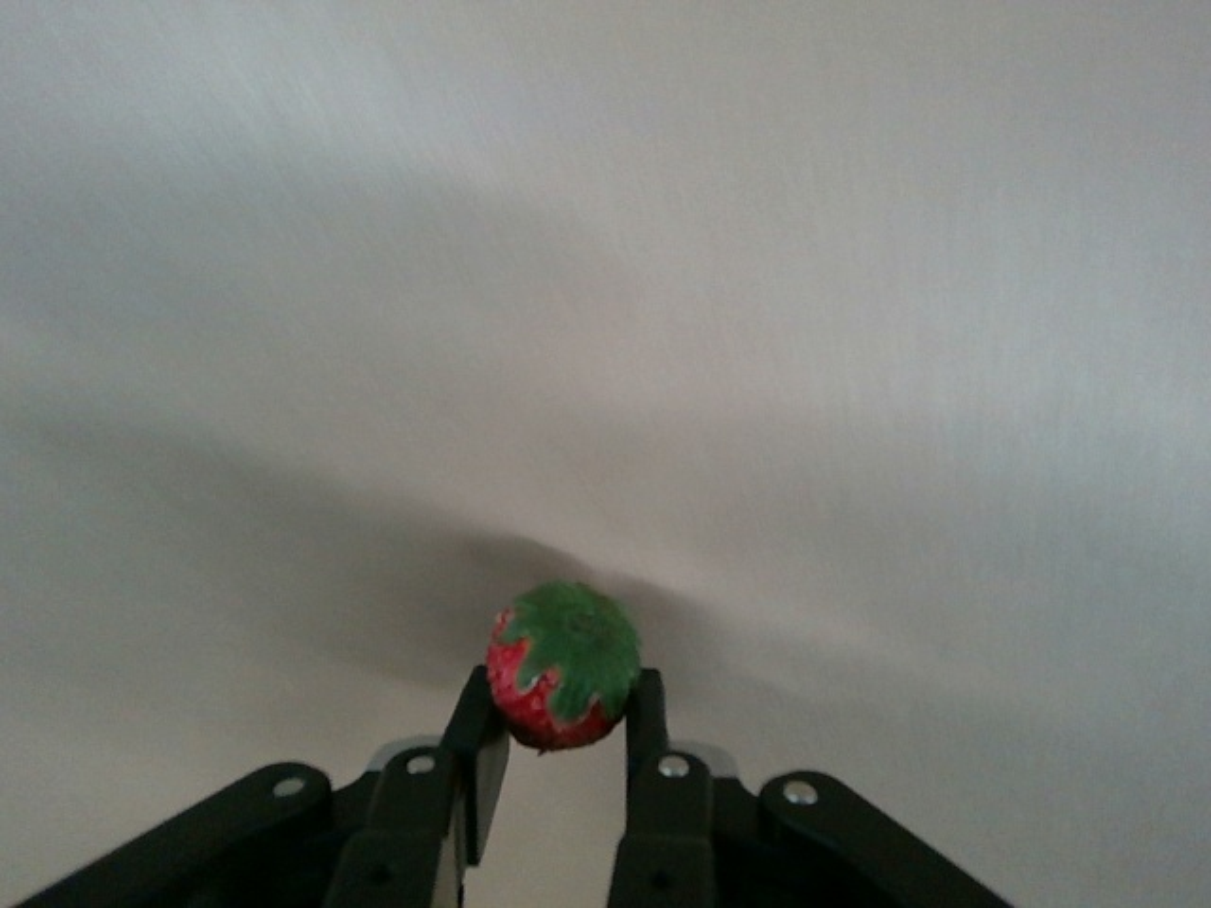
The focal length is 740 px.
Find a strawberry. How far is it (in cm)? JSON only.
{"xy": [564, 642], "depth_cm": 14.2}
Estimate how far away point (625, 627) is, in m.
0.15
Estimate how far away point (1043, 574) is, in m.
0.16
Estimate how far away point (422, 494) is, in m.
0.16
